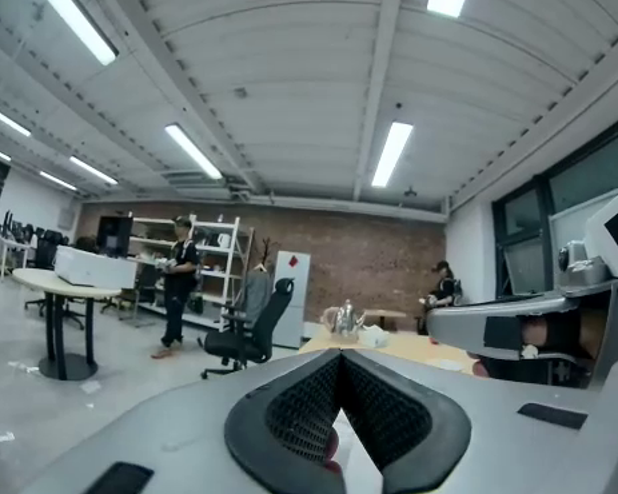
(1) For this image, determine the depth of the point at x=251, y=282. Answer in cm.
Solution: Its depth is about 322.2 centimetres.
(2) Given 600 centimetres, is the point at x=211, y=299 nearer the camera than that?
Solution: yep
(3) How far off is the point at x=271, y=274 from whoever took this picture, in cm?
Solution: Depth: 365.4 centimetres.
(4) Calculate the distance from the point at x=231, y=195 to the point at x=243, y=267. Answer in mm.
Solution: About 1468 millimetres, straight-line.
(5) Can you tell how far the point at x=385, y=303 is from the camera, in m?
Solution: It's about 3.437 metres away.
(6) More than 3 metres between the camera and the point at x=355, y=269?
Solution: yep
